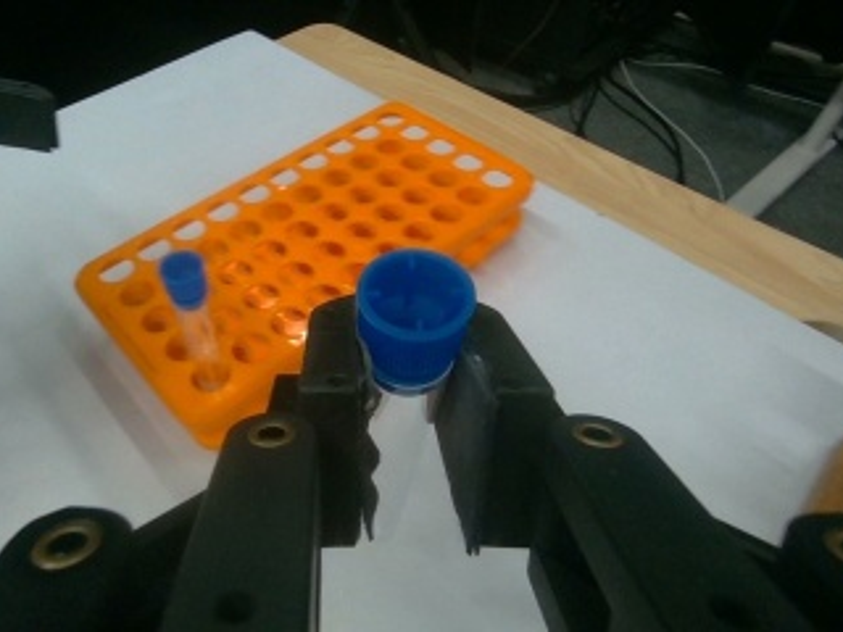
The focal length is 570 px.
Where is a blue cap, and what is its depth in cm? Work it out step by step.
Location: (417, 296)
Opposite edges: (416, 251), (416, 391)
Apparent size = 391 − 251 = 140 px
Physical size ≈ 2.1 cm
Distance from the camera = focal length × physical size / apparent size = 570 × 2.1 / 140 = 8.6 cm
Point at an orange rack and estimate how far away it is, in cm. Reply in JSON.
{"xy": [393, 185], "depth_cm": 35.0}
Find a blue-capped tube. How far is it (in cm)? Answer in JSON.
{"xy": [180, 267], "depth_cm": 20.3}
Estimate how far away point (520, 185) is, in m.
0.331
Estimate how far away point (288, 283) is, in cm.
29.4
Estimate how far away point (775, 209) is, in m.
1.297
